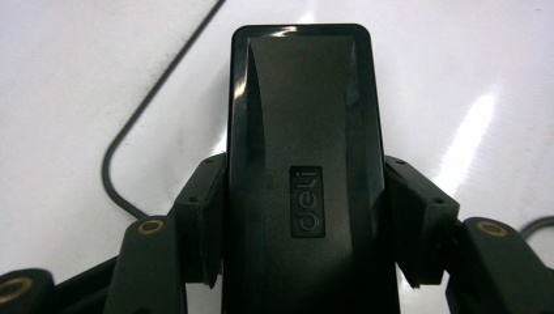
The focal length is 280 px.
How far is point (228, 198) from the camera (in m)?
0.08
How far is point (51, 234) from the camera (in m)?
0.12
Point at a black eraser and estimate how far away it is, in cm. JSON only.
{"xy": [303, 162], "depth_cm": 7.7}
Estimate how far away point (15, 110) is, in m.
0.14
